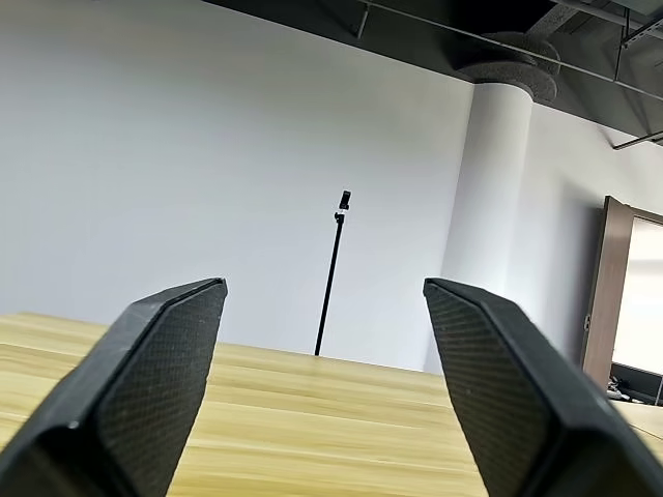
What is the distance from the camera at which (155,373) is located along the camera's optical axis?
0.064m

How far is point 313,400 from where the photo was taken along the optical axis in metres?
0.611

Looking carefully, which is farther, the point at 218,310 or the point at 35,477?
the point at 218,310

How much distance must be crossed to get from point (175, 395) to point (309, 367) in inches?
29.39

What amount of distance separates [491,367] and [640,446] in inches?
0.99

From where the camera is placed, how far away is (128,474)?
0.058m

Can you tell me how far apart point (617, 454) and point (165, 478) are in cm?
8.5

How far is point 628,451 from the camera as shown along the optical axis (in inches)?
1.73

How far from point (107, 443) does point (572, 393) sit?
0.259 feet

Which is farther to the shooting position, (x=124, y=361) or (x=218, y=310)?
(x=218, y=310)

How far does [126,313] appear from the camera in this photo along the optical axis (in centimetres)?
6.7

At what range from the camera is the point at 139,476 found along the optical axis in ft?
0.199

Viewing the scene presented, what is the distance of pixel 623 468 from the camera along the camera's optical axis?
0.143ft

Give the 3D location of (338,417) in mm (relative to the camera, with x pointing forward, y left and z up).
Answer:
(560, -14, -268)

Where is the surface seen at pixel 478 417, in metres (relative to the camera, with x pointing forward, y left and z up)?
(0.073, -0.034, -0.035)

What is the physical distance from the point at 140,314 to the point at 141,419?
2.1 cm

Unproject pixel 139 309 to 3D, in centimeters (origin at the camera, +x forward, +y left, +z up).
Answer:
(6.9, 4.2, -0.9)

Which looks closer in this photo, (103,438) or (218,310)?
(103,438)

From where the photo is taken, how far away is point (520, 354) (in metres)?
0.060

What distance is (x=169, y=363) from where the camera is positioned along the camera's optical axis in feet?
0.226

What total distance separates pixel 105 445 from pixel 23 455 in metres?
0.011
